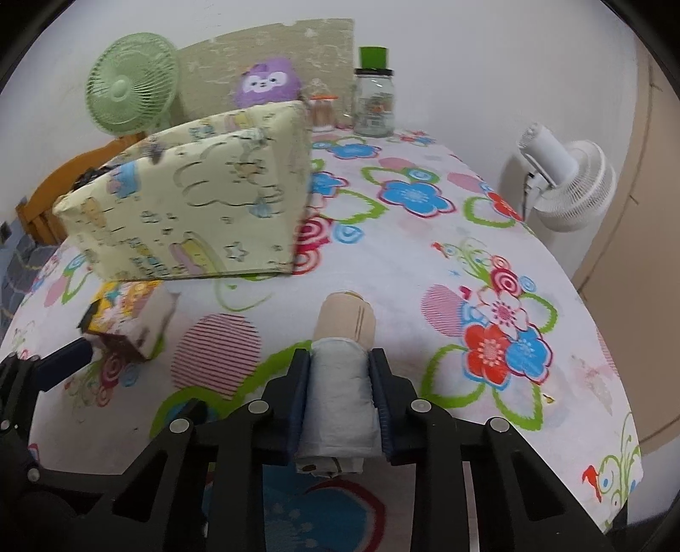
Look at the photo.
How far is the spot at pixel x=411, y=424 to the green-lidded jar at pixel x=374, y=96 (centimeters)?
Approx. 49.9 centimeters.
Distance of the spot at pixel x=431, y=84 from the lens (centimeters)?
Approx. 44.6 centimeters.
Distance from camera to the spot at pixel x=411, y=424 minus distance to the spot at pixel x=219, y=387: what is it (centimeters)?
Approx. -4.9 centimeters.
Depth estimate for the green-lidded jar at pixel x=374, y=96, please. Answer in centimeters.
Approx. 37.5 centimeters.
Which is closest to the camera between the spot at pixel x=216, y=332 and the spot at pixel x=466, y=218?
The spot at pixel x=216, y=332.
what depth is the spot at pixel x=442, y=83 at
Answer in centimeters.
Approx. 44.1 centimeters.
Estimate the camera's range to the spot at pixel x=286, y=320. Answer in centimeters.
Approx. 15.1 centimeters.
